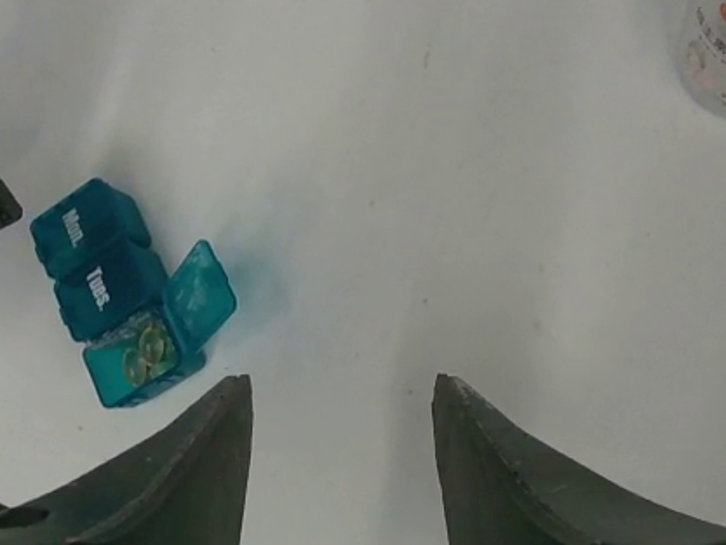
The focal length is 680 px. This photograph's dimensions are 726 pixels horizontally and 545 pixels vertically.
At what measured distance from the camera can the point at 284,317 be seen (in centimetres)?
26.2

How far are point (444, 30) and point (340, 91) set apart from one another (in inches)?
1.80

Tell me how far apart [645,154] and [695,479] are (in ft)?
0.35

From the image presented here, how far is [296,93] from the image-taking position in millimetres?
278

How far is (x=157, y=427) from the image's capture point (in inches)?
10.63

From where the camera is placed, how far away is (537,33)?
0.25 meters

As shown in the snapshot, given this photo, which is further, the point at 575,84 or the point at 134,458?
the point at 575,84

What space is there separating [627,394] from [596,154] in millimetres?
83

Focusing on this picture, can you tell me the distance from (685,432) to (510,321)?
0.214ft

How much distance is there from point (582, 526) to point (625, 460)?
0.539ft

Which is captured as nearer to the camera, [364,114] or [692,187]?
[692,187]

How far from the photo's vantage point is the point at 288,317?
26.1cm

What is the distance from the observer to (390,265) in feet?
0.83

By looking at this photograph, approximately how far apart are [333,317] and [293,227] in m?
0.04

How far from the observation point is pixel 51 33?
323 mm

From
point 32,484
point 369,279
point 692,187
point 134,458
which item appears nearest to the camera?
point 134,458

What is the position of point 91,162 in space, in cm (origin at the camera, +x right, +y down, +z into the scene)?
(-12.1, -4.9, 30.3)

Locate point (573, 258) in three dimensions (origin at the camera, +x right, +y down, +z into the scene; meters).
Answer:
(0.072, -0.005, 0.234)

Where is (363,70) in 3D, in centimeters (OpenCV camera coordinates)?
(0.0, -7.9, 27.2)

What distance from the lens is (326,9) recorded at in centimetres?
28.2

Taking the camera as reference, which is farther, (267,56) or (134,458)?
(267,56)

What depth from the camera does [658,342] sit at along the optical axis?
0.22 metres

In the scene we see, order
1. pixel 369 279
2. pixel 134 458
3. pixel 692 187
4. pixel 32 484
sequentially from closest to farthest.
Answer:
pixel 134 458, pixel 692 187, pixel 369 279, pixel 32 484
